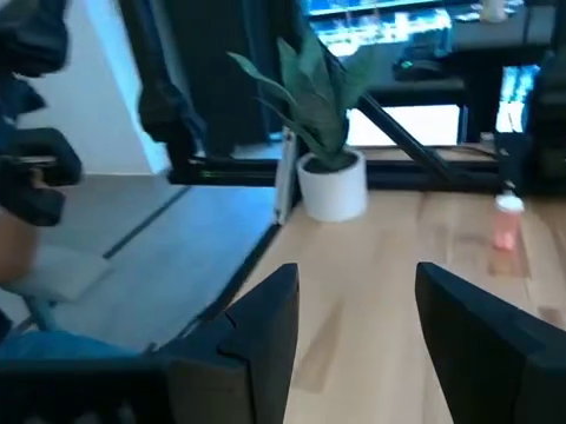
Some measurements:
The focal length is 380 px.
### If the two objects switched spots, which would shift right in the camera's view, the potted plant located at 326,140 or the pink bottle located at 508,224?
The potted plant.

### If every pixel's x is replaced by image width minus x, does the pink bottle located at 508,224 then sit to the right or left of the potted plant located at 326,140?
Left.

